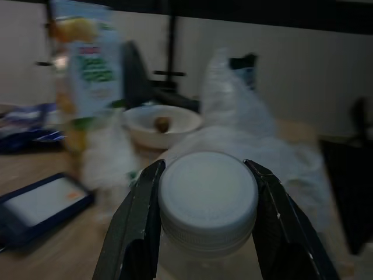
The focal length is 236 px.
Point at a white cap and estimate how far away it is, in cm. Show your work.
Position in the image: (208, 196)
Opposite edges: (208, 152), (208, 258)
Span in pixels = 258 − 152 = 106 px
Real span ≈ 4.0 cm
Distance = focal length × real span / span in pixels = 236 × 4.0 / 106 = 8.9 cm
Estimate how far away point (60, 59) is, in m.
0.327
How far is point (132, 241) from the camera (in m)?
0.064
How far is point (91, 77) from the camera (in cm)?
34.2
